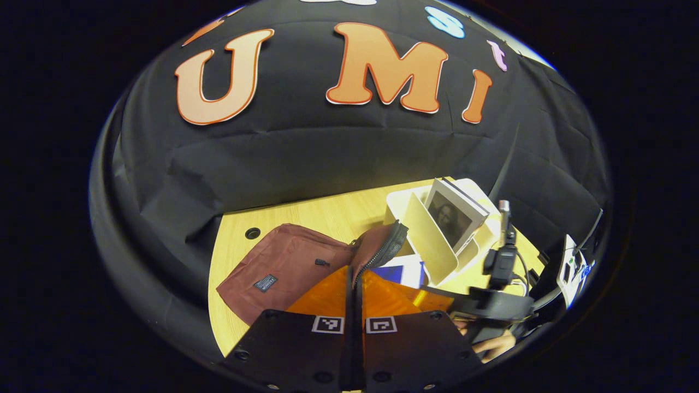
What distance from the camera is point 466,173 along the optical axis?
32.53 inches

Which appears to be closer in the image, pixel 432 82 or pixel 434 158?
pixel 432 82

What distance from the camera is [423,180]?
2.482 feet

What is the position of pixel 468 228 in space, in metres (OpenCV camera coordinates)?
(0.245, 0.066, 0.292)

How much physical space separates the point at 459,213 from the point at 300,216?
471mm

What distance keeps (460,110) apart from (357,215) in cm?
59.4

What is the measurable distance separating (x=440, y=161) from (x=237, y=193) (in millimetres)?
816

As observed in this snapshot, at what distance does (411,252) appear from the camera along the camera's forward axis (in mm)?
321

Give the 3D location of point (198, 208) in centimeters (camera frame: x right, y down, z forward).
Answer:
(-51.4, 3.1, 43.3)

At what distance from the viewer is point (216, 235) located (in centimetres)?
47.4

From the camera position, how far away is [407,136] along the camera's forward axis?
52.5 cm

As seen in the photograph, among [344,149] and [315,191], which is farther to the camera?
[315,191]

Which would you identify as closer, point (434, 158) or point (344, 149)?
point (344, 149)

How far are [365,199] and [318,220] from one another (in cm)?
20.1

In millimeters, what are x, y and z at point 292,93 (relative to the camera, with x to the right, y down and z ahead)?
(-130, -285, 319)

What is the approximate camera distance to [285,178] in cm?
51.6

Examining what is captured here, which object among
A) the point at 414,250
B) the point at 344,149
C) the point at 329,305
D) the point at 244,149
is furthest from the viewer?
the point at 344,149

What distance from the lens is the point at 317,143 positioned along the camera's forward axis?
45.4 cm

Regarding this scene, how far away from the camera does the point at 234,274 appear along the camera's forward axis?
27.9 cm

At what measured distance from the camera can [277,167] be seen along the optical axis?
0.47 meters

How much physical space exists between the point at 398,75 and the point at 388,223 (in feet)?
1.48

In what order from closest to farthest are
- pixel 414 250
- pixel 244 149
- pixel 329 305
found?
pixel 329 305 < pixel 414 250 < pixel 244 149

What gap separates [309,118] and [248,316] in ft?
1.70
